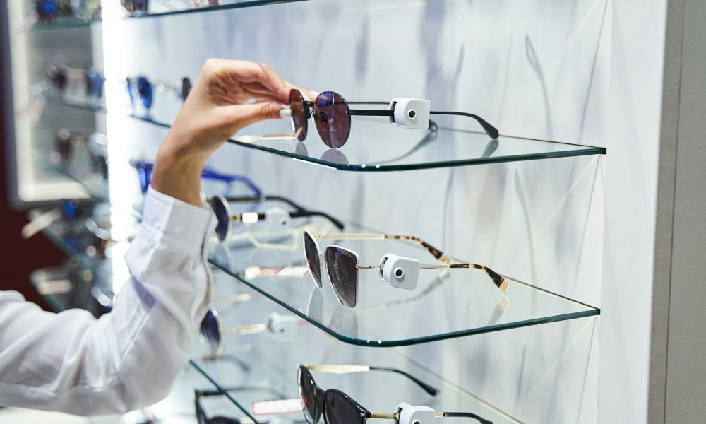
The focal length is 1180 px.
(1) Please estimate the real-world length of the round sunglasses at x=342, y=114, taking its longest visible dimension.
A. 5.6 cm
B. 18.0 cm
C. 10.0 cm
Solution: B
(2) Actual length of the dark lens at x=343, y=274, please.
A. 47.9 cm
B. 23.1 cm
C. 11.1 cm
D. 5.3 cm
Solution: D
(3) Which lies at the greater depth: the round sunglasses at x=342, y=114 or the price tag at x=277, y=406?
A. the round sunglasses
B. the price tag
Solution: B
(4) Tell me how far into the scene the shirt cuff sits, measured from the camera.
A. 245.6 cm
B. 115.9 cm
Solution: B
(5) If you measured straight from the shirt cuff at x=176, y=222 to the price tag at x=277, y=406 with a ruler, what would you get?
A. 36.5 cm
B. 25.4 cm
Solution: B
